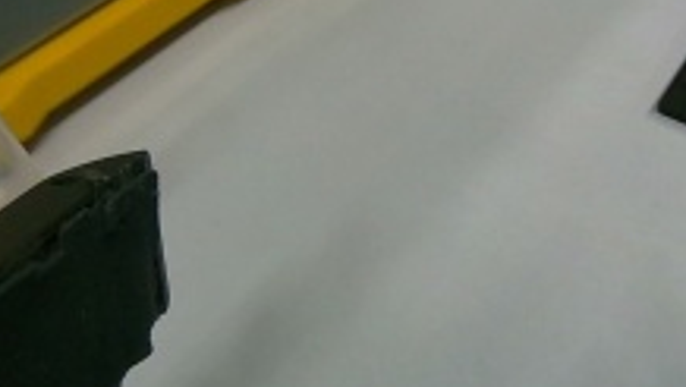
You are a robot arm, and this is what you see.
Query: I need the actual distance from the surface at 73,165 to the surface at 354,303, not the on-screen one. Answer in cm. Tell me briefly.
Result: Close to 10.8 centimetres.
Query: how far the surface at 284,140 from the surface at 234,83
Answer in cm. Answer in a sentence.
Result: That's roughly 3.6 centimetres.
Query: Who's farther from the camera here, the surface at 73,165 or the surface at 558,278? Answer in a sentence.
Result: My answer is the surface at 73,165.
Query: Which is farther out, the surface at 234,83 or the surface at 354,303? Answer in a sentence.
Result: The surface at 234,83, it's more distant.
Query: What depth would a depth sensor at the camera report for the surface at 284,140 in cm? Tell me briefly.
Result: Looks like 22.6 centimetres.
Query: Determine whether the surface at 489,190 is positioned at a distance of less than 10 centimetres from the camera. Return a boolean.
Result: false
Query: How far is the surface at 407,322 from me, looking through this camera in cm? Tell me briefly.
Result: Somewhere near 17.9 centimetres.
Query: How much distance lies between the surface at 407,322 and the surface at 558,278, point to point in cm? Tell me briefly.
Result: About 4.2 centimetres.
